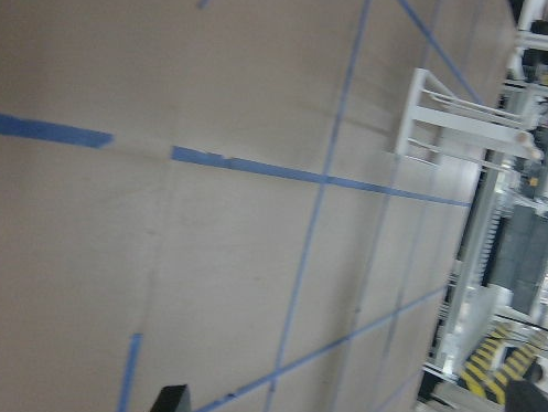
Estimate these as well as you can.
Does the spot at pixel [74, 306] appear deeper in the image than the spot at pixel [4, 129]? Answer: Yep.
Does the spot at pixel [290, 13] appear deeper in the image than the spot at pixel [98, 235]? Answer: Yep.
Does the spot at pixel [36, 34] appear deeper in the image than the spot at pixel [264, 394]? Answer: Nope.
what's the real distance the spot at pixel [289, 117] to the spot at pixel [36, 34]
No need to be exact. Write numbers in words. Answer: Twenty-six centimetres.
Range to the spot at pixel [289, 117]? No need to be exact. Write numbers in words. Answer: Forty-eight centimetres.
